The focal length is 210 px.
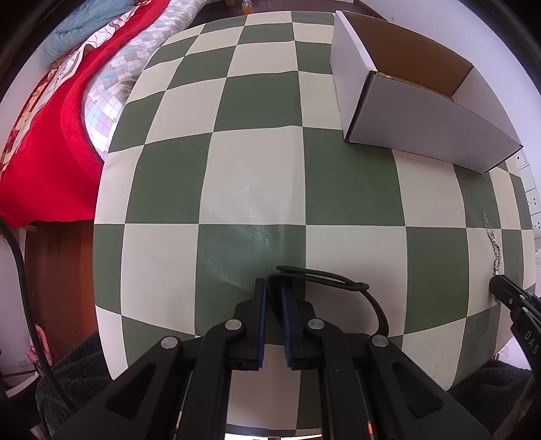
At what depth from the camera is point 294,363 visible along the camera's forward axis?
64 mm

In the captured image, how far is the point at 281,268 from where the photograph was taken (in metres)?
0.127

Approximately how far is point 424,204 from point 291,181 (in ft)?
0.351

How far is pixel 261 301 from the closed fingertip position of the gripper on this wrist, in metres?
0.036

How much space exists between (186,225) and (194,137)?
7.7 centimetres

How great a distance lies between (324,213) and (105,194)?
202mm

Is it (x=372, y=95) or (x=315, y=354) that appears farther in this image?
(x=372, y=95)

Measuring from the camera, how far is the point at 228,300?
12.8 cm

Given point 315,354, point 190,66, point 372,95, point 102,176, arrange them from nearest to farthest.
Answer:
point 315,354 < point 372,95 < point 102,176 < point 190,66

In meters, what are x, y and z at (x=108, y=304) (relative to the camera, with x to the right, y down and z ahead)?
(-0.146, 0.066, 0.133)

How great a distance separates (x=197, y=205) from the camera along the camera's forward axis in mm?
142

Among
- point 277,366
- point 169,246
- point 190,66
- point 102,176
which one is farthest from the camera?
point 190,66

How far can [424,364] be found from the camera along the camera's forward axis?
104 mm

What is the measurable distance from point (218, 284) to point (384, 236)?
0.117 metres

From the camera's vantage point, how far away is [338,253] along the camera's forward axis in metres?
0.128

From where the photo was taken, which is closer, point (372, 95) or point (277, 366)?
point (372, 95)

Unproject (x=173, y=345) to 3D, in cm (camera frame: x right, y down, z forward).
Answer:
(-3.6, 4.3, 6.1)

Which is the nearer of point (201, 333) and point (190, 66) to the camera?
point (201, 333)

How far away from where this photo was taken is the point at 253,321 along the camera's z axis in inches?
3.19

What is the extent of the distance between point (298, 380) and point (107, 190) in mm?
233

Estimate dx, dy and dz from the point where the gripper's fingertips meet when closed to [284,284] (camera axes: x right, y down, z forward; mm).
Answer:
(7, -5, -19)

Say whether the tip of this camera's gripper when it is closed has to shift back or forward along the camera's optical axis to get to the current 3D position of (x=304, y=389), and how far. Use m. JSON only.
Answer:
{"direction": "back", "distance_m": 0.020}

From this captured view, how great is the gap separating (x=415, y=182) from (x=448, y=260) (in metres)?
0.068

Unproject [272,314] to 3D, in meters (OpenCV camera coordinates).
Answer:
(0.000, 0.053, 0.124)

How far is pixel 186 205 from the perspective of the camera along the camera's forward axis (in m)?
0.143

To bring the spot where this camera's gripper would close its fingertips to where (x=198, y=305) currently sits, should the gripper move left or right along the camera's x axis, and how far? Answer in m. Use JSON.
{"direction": "left", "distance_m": 0.050}

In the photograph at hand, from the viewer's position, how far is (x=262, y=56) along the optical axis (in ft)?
0.568
